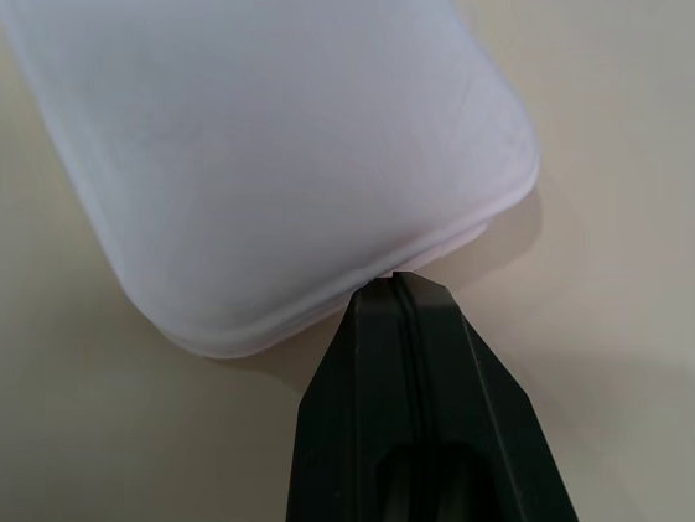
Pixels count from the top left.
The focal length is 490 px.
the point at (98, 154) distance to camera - 3.4 inches.
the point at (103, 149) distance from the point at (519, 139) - 3.1 inches.
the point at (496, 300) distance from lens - 4.1 inches.
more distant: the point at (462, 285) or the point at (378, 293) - The point at (462, 285).
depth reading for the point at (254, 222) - 3.2 inches.
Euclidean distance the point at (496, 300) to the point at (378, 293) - 1.7 inches.
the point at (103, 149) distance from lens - 3.4 inches.
